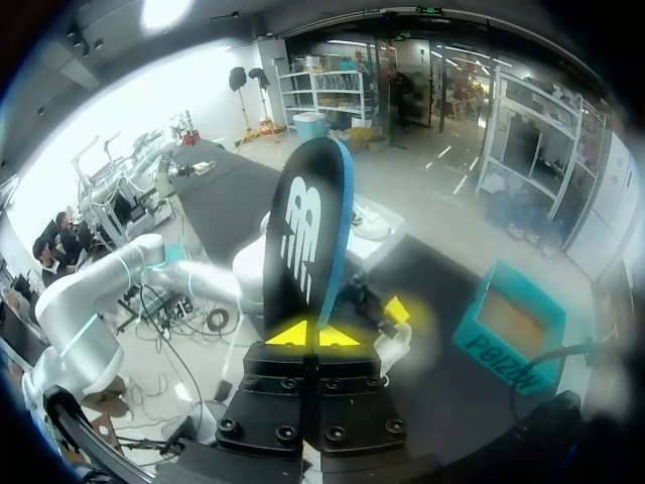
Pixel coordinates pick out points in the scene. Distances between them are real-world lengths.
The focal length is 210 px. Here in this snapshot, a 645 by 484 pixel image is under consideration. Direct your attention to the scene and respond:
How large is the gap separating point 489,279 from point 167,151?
184.0 centimetres

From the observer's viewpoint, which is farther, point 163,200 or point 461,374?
point 163,200

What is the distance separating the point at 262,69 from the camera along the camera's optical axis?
344.8cm

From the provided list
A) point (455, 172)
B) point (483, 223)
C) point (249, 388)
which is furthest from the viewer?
point (455, 172)

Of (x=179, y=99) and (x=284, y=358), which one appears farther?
(x=179, y=99)

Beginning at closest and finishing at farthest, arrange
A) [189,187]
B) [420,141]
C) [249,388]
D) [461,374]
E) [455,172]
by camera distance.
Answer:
[249,388], [461,374], [189,187], [455,172], [420,141]

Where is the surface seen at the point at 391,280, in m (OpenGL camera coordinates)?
(0.267, -0.128, -0.712)

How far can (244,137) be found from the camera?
4.261 metres

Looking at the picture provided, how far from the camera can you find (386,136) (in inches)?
130.13

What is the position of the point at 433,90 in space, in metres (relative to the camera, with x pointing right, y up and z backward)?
(2.981, 3.889, -3.688)

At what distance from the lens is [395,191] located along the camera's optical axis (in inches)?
96.08

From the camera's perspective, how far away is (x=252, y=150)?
4.045 metres

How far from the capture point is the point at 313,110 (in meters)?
3.833

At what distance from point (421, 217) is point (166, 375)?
2.838 meters

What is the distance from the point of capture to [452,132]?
13.166 ft

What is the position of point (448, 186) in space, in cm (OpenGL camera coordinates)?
(182.0, 79.8, -241.9)

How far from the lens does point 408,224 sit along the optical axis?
6.626 ft

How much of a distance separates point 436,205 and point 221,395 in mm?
2757

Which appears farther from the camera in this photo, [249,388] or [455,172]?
[455,172]

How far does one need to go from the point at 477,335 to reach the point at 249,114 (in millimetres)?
5164

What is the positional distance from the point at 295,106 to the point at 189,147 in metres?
2.789

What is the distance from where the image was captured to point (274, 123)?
452.7 centimetres

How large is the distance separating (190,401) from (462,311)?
1.711m
